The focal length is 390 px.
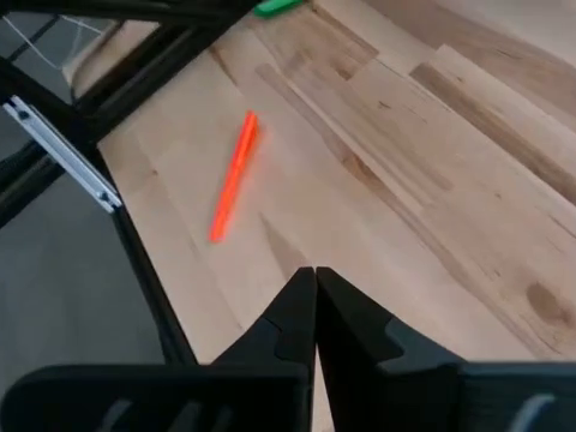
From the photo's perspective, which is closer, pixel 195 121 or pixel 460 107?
pixel 460 107

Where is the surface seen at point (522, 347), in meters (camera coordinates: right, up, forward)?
(0.161, -0.090, 0.268)

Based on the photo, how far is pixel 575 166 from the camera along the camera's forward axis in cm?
29.6

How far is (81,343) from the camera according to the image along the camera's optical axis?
1.469m

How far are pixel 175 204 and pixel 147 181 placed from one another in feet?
0.186

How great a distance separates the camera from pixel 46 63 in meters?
2.115

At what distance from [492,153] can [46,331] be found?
176.9 centimetres

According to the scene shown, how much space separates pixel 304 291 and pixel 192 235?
0.326 meters

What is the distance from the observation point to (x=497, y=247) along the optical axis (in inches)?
11.64

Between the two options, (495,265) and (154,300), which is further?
(154,300)

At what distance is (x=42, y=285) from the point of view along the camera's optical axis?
1.651m

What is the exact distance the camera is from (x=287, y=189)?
0.377 m

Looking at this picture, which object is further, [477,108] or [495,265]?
[477,108]

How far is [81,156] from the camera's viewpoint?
44.0 cm

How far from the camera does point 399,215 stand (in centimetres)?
33.1

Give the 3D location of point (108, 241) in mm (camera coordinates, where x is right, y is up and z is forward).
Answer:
(-748, -107, 1601)

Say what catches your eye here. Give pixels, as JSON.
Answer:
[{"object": "green pen", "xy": [280, 6]}]

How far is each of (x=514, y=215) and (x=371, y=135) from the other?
138mm
